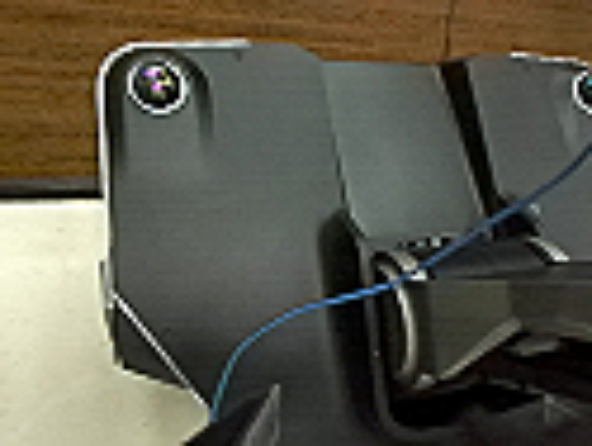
Input: Point (475, 26) closer than point (580, 125)?
Output: nope
Input: Where along the depth axis is point (367, 415), counting from the camera (mm)? Number only.
Output: 404
Input: Distance, point (475, 26) to point (149, 78) (mm)? Number only.
Output: 755
